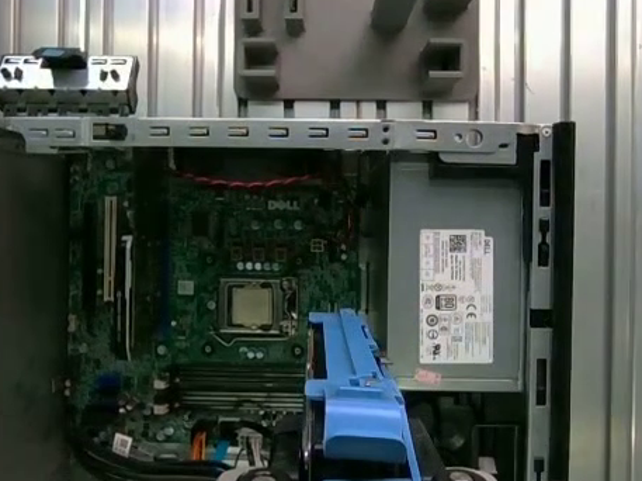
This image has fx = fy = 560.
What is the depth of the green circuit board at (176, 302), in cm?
46.7
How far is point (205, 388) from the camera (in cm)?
45.8
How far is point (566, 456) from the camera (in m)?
0.307
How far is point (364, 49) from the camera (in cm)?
47.1
